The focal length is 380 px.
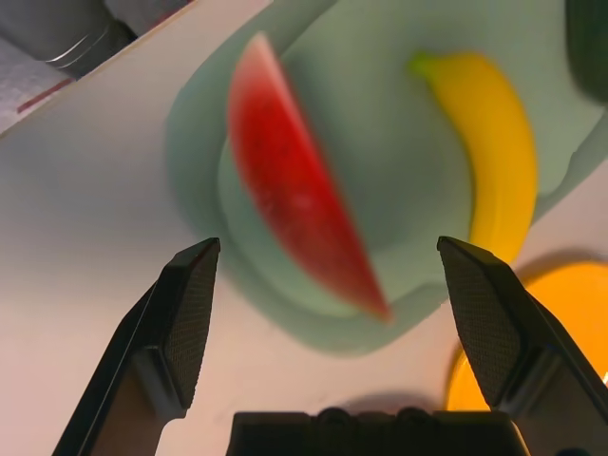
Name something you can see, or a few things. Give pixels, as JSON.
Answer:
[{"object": "watermelon", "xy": [299, 223]}]

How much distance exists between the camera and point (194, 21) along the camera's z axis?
16.9 centimetres

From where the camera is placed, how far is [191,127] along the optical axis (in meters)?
0.181

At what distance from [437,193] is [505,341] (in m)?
0.158

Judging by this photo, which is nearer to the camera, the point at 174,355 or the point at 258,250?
the point at 174,355

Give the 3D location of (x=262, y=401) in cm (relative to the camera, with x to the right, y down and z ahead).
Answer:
(-2.2, 10.9, 23.4)

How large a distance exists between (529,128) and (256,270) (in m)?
0.185

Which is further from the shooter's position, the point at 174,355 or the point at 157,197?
the point at 157,197

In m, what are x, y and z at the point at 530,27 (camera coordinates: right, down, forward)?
(0.139, -0.120, 0.220)

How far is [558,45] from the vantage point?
22.8 cm

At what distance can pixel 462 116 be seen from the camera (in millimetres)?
213

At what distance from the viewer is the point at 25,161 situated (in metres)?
0.166

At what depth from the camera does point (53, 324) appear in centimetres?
18.8

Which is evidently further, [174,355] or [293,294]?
[293,294]

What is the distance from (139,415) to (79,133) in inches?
5.52

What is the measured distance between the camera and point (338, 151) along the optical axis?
0.204 meters

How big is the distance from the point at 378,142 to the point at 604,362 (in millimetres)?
290

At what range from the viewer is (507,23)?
0.704 ft
